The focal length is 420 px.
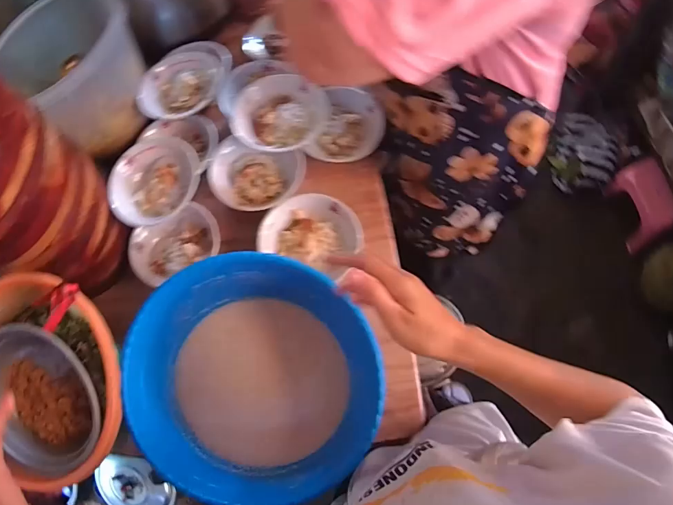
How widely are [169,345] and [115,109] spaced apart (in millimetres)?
428

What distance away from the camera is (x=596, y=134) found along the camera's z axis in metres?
1.504

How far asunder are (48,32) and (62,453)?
777 mm

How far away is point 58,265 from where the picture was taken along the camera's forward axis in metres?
0.551

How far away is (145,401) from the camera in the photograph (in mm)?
544

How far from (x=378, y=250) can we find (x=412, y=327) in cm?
37.4

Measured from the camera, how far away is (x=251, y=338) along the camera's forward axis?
673 mm

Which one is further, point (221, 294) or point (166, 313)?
point (221, 294)

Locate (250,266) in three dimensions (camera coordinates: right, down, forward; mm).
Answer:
(-118, 21, 575)

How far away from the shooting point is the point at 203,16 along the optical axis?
806mm

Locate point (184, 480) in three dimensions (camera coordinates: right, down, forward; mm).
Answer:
(-192, 318, 487)

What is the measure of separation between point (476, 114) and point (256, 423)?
536mm

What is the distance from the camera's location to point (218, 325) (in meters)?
0.720

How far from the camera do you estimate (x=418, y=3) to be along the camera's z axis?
0.277m

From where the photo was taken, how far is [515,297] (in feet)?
5.074

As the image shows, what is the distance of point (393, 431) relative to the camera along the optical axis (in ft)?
1.938

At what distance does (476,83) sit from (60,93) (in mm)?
613

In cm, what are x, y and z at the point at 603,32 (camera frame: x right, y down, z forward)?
(108.3, -79.3, 125.2)

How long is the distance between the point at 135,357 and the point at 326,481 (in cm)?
30.9
